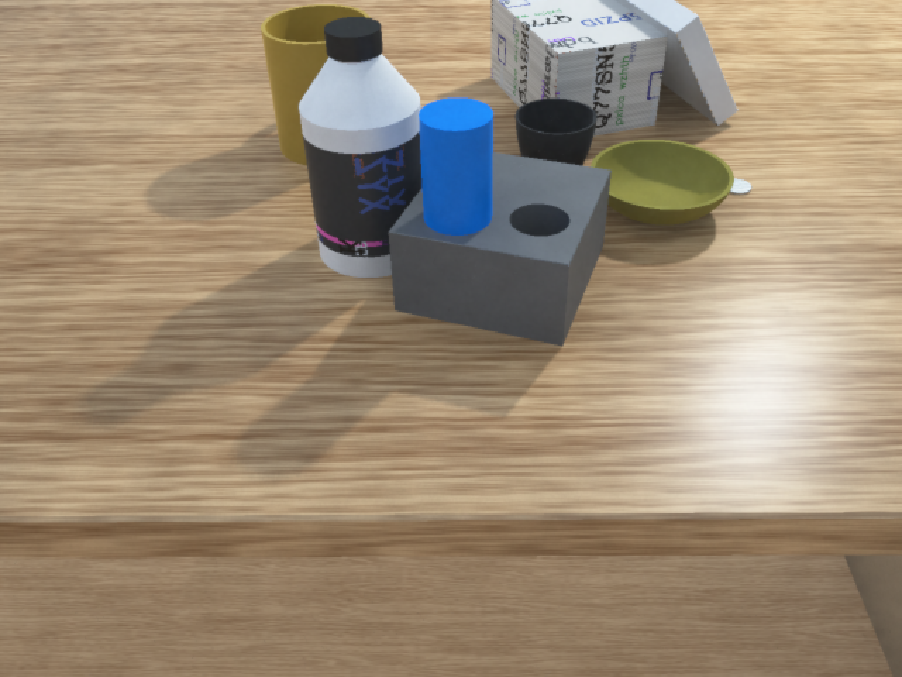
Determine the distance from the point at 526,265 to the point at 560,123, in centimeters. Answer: 21.6
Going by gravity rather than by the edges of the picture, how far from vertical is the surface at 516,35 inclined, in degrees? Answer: 0
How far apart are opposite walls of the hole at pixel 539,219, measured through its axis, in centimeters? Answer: 3.2
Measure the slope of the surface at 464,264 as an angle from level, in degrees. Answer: 90
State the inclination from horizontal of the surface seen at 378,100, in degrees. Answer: 53
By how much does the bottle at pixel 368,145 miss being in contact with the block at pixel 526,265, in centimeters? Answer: 0.4
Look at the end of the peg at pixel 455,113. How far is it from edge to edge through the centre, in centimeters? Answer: 3.7
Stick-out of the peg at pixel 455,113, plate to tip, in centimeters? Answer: 6.0
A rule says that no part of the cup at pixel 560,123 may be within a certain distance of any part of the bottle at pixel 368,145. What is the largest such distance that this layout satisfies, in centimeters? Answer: 9.3
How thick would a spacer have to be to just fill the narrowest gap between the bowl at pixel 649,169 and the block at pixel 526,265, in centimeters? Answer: 1.6
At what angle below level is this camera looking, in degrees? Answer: 40
